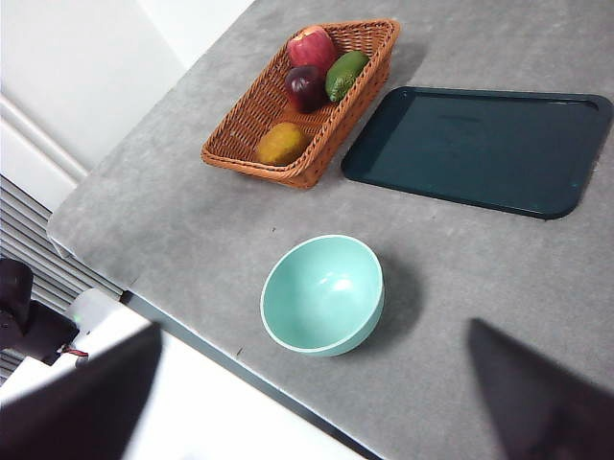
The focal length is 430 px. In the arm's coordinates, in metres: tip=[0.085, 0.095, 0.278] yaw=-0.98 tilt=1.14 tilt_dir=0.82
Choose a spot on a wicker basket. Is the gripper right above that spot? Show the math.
Wicker basket: pixel (317, 153)
Where the gripper would land: below the picture
Gap right in the picture ≈ -0.090 m
Gap up in the picture ≈ 0.345 m
Picture right, in the arm's axes = (cos(yaw), sin(yaw)) = (cos(-0.98), sin(-0.98)) = (0.557, -0.830)
Picture up, in the arm's axes = (-sin(yaw), cos(yaw)) = (0.830, 0.557)
Move = gap right × picture right + gap up × picture up = -0.090 × (0.557, -0.830) + 0.345 × (0.830, 0.557) = (0.236, 0.267) m
New position = tip + move = (0.085, 0.095) + (0.236, 0.267) = (0.321, 0.362) m
Length of the move = √(0.236² + 0.267²) = 0.356 m
Lined up (within 0.02 m)? 0.356 ≥ 0.02, so no
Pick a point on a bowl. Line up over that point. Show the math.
Bowl: pixel (324, 294)
Where the gripper would land: below the picture
Gap right in the picture ≈ -0.108 m
Gap up in the picture ≈ 0.186 m
Picture right, in the arm's axes = (cos(yaw), sin(yaw)) = (cos(-0.98), sin(-0.98)) = (0.557, -0.830)
Picture up, in the arm's axes = (-sin(yaw), cos(yaw)) = (0.830, 0.557)
Move = gap right × picture right + gap up × picture up = -0.108 × (0.557, -0.830) + 0.186 × (0.830, 0.557) = (0.094, 0.193) m
New position = tip + move = (0.085, 0.095) + (0.094, 0.193) = (0.179, 0.288) m
Length of the move = √(0.094² + 0.193²) = 0.215 m
Lined up to begin with (within 0.02 m)? 0.215 ≥ 0.02, so no
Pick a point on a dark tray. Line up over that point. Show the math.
Dark tray: pixel (479, 149)
Where the gripper would land: below the picture
Gap right in the picture ≈ 0.080 m
Gap up in the picture ≈ 0.326 m
Picture right, in the arm's axes = (cos(yaw), sin(yaw)) = (cos(-0.98), sin(-0.98)) = (0.557, -0.830)
Picture up, in the arm's axes = (-sin(yaw), cos(yaw)) = (0.830, 0.557)
Move = gap right × picture right + gap up × picture up = 0.080 × (0.557, -0.830) + 0.326 × (0.830, 0.557) = (0.315, 0.115) m
New position = tip + move = (0.085, 0.095) + (0.315, 0.115) = (0.400, 0.210) m
Length of the move = √(0.315² + 0.115²) = 0.335 m
Lined up to begin with (within 0.02 m)? 0.335 ≥ 0.02, so no
